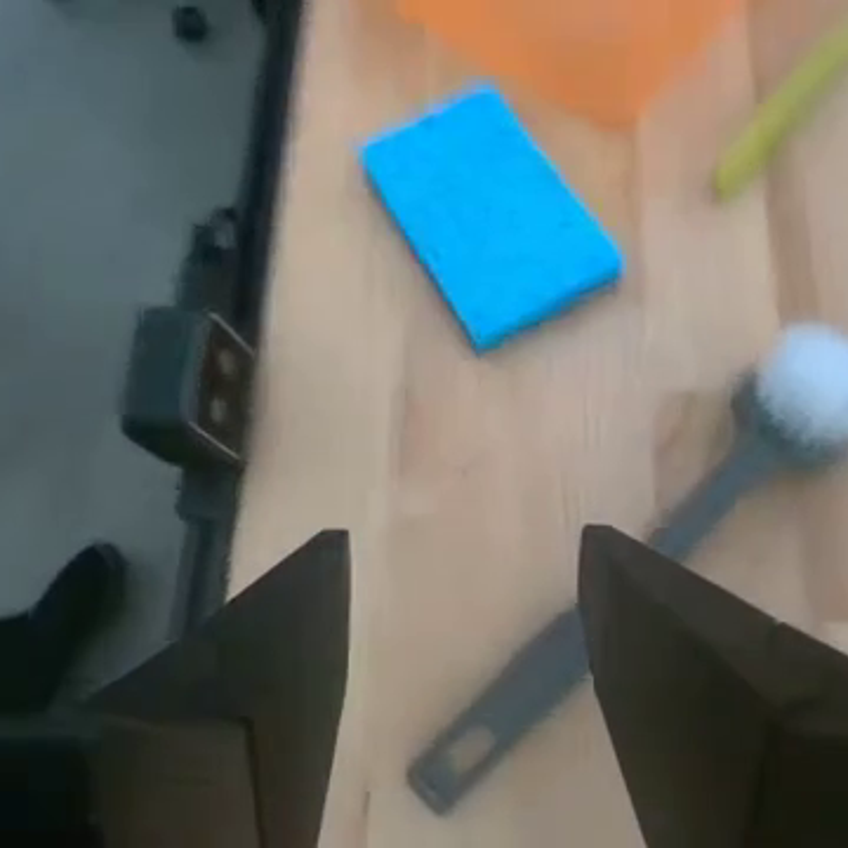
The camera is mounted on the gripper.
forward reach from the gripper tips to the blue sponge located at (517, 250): 0.195 m
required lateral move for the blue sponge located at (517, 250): right
